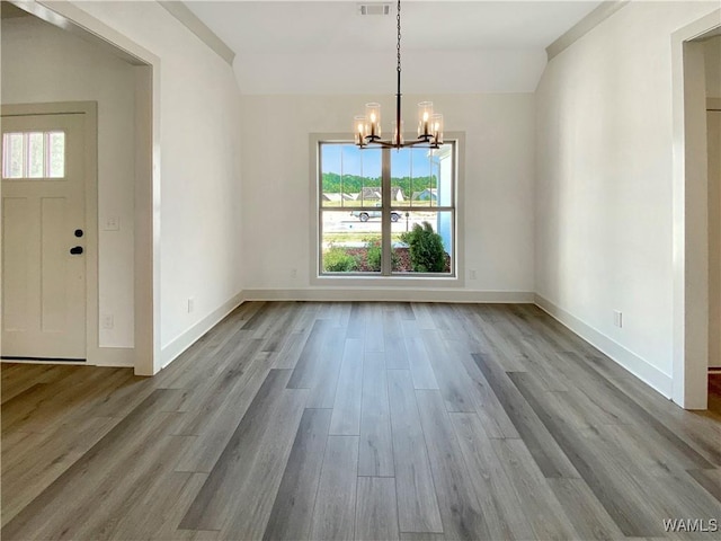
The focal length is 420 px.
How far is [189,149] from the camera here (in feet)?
12.6

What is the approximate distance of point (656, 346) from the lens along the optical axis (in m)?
2.93

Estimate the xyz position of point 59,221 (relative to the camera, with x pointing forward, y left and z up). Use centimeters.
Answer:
(338, 243, 39)

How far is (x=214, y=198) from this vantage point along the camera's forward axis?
4559 mm

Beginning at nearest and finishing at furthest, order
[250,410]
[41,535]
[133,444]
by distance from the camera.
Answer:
[41,535], [133,444], [250,410]

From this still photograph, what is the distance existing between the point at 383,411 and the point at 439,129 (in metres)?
2.30

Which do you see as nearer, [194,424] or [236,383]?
[194,424]

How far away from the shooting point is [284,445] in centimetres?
219

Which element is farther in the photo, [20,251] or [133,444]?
[20,251]

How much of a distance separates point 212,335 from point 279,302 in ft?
5.12

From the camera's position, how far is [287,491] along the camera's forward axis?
71.6 inches

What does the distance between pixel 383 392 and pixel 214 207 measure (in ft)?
9.45

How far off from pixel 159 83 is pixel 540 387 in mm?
3595

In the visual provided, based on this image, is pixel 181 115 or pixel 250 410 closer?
pixel 250 410

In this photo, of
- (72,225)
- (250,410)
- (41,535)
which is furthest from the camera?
(72,225)

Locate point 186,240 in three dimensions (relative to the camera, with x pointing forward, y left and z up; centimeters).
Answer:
(382, 158, 27)

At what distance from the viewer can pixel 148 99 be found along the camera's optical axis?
3.11 m

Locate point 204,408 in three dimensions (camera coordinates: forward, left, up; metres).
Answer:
(2.61, 0.97, -0.86)

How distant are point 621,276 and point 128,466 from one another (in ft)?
11.8

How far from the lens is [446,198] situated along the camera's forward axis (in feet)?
19.0

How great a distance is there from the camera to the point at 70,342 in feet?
11.2

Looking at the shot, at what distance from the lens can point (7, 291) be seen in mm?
3457

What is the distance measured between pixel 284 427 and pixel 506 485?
3.91 feet
